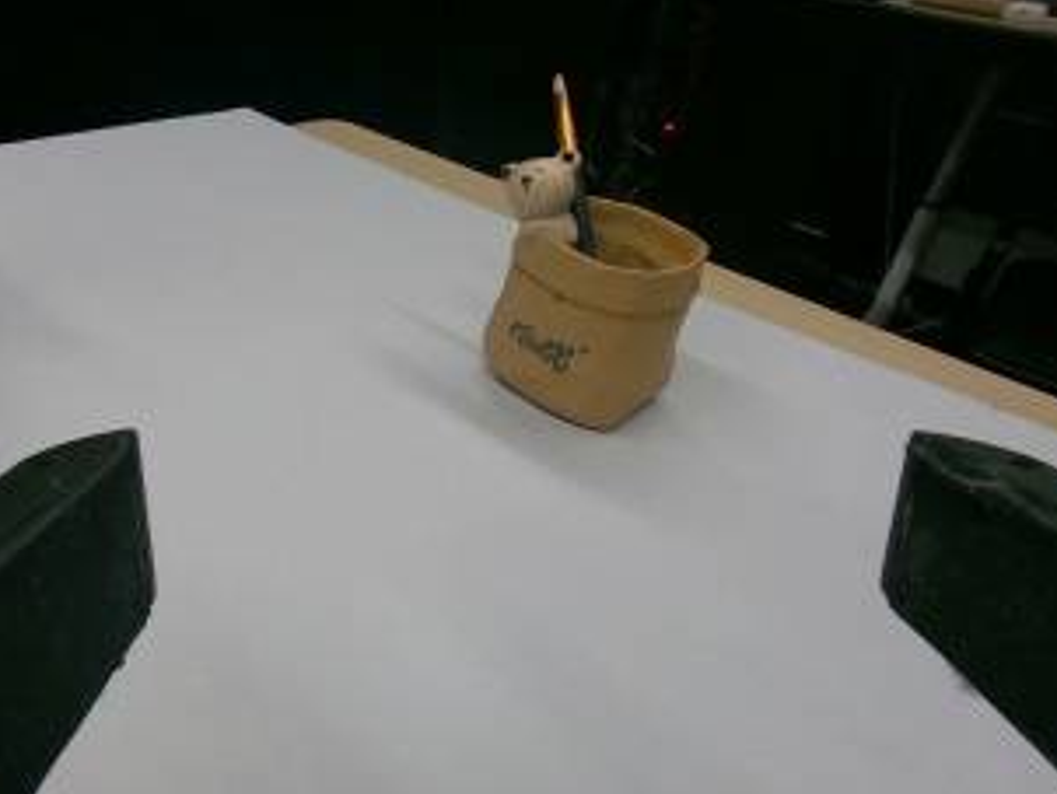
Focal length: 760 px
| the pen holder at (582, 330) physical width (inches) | 3.0 |
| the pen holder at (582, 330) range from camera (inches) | 12.0 |
